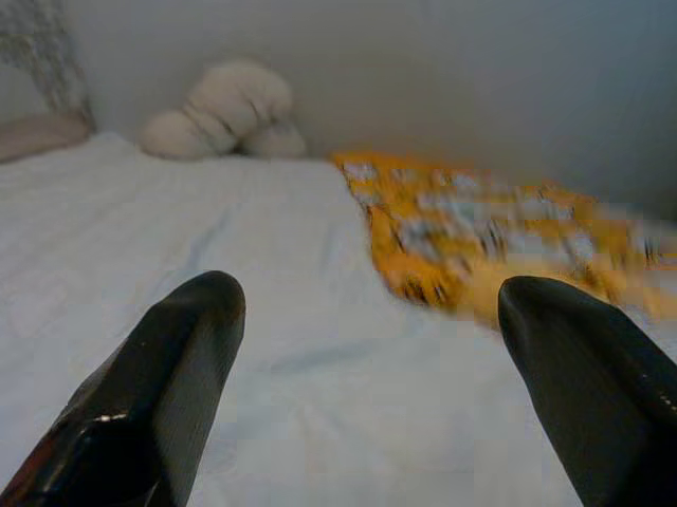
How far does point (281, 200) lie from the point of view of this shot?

Roughly 35.7 inches

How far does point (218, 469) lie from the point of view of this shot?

Roughly 12.3 inches

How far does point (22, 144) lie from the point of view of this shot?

Roughly 39.5 inches

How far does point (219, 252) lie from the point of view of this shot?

Roughly 24.9 inches

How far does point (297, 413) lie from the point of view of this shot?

Roughly 14.2 inches

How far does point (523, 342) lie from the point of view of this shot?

Roughly 3.7 inches

